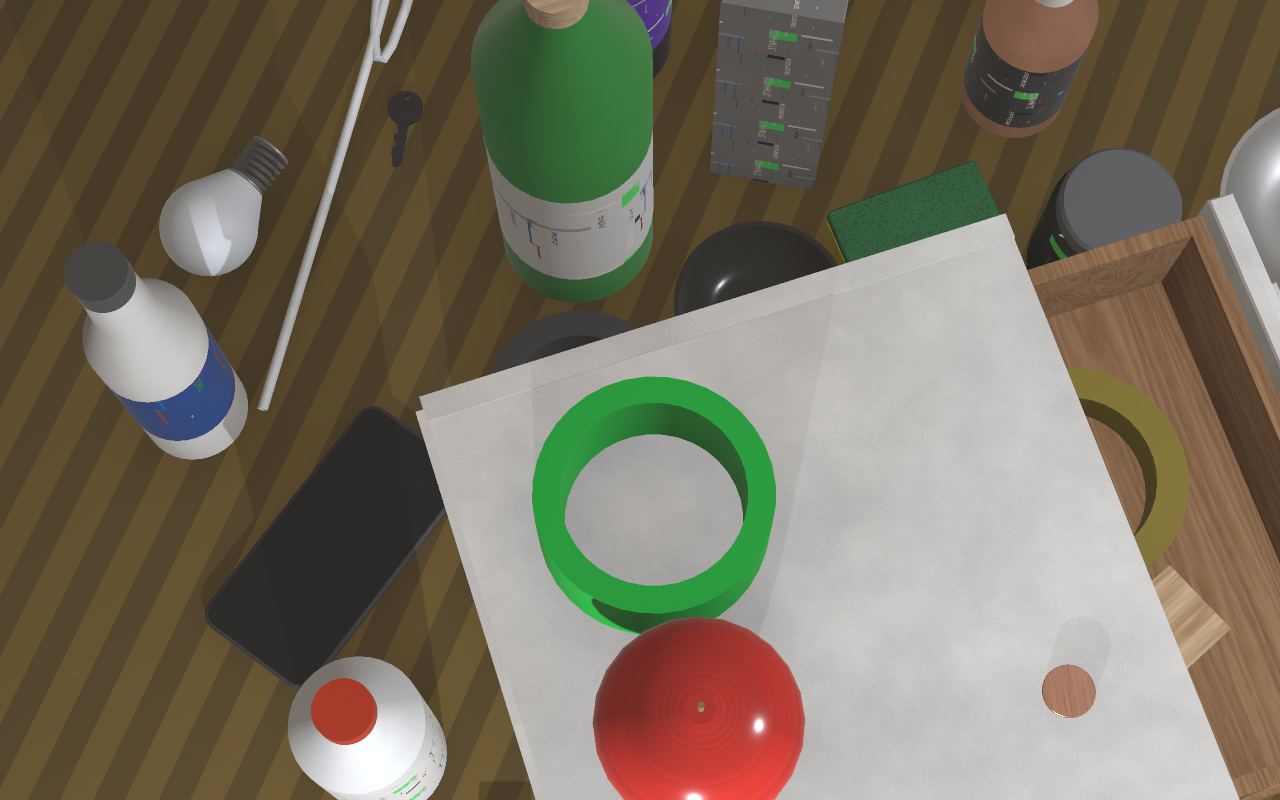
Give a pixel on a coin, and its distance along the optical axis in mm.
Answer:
(1068, 691), 897 mm

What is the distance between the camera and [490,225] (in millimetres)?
1272

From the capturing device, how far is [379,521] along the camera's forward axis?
3.980 feet

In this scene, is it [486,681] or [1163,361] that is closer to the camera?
[1163,361]

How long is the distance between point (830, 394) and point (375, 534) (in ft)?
1.201

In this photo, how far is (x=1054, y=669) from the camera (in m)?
0.900

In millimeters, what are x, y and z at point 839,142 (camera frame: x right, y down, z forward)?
(118, -152, 1285)

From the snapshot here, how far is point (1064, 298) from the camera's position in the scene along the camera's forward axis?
1017 mm

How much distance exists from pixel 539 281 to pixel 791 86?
192 millimetres

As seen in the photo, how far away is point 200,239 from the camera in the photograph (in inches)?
47.88

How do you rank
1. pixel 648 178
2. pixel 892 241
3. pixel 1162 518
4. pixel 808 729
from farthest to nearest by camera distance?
pixel 892 241, pixel 648 178, pixel 1162 518, pixel 808 729

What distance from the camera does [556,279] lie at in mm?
1223

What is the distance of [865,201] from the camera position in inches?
48.75

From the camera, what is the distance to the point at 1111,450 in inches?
40.24

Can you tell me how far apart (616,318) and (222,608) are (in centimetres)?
27.2

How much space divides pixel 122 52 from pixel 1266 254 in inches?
27.04

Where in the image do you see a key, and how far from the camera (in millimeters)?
(403,119), 1288 millimeters

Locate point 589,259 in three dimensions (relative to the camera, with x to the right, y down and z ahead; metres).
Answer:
(-0.028, -0.077, 1.191)

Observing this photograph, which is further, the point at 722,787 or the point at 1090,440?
the point at 1090,440
